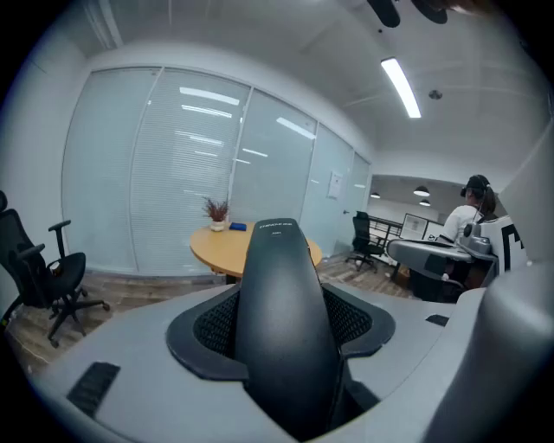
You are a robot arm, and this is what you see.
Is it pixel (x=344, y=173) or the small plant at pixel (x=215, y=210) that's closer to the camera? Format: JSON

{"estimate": "small plant at pixel (x=215, y=210)"}

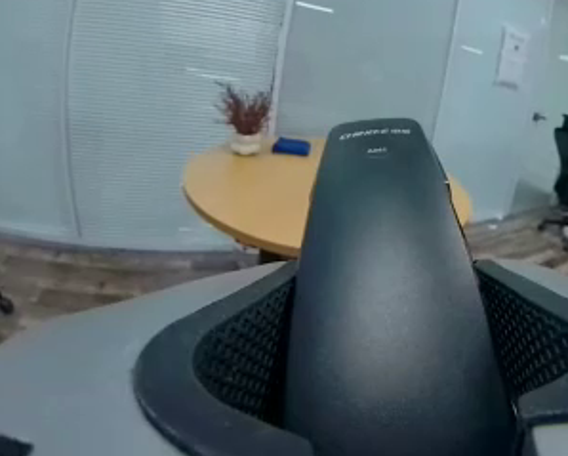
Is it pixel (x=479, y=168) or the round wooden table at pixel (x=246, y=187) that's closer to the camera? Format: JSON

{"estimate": "round wooden table at pixel (x=246, y=187)"}

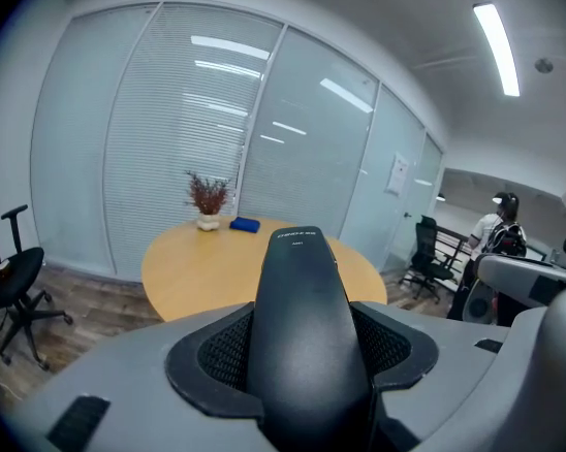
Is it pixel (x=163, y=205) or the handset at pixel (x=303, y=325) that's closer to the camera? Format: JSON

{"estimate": "handset at pixel (x=303, y=325)"}

